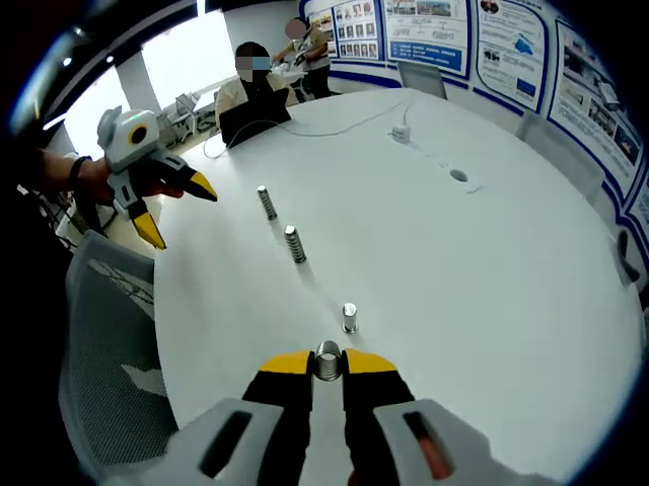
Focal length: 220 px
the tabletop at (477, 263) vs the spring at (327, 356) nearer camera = spring
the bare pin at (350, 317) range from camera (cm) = 17.0
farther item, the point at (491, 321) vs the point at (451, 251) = point at (451, 251)
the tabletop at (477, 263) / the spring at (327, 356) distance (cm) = 24.5
